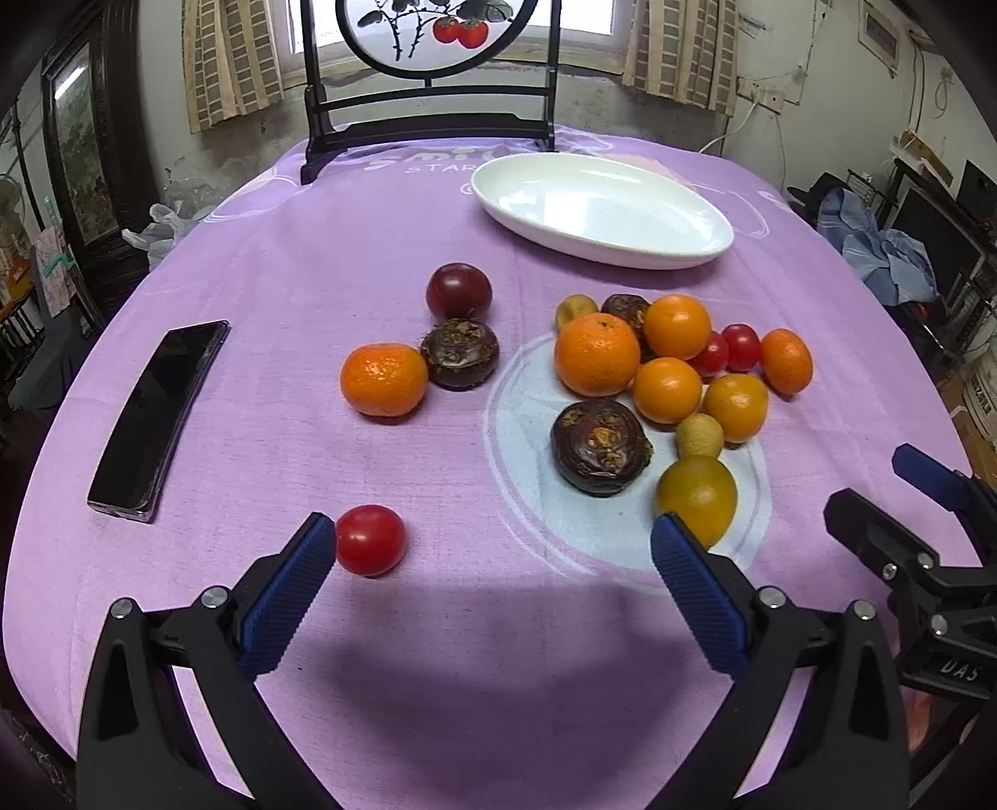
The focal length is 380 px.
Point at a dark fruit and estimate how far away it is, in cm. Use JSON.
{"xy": [600, 445], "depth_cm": 15.8}
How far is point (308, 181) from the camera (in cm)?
42.2
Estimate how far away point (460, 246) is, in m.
0.29
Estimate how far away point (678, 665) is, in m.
0.12
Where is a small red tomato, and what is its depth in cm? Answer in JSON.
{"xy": [368, 533], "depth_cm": 13.2}
